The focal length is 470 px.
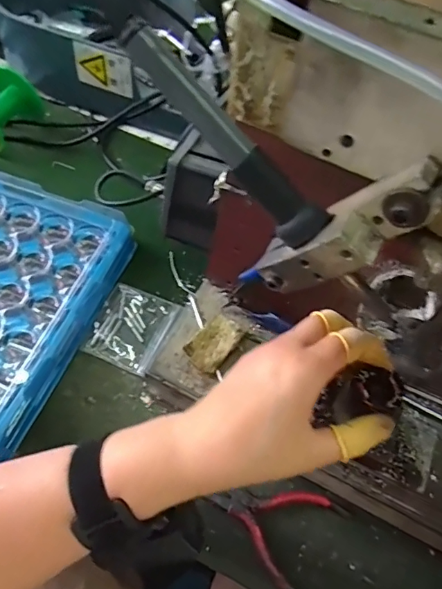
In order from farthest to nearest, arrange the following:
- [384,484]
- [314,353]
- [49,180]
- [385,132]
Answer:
[49,180] > [384,484] > [314,353] > [385,132]

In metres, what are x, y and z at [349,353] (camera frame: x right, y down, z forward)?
(0.075, 0.034, 0.271)

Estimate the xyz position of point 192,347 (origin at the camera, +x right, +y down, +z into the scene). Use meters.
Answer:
(-0.022, 0.042, 0.368)

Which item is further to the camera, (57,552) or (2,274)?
(2,274)

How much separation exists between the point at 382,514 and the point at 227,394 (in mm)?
157

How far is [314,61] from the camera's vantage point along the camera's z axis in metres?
0.17

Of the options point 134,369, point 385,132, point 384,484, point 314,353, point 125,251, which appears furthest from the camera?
point 125,251

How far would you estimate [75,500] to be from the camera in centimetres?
26.1

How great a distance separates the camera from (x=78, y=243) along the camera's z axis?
1.536 feet

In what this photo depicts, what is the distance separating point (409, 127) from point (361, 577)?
32.0cm

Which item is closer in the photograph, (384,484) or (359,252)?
(359,252)

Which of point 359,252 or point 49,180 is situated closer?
point 359,252

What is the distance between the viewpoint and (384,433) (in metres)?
0.27

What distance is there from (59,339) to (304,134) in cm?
28.8

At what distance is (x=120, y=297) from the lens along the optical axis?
45.3cm

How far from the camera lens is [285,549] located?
34.7cm

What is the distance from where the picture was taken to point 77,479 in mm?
266

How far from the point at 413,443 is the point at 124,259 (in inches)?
11.98

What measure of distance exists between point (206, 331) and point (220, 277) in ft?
0.17

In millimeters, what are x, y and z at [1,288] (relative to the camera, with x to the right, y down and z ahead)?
(-205, -6, 435)

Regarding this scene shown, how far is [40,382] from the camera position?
15.23 inches

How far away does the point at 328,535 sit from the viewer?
0.35m

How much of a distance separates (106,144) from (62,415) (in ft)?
1.12
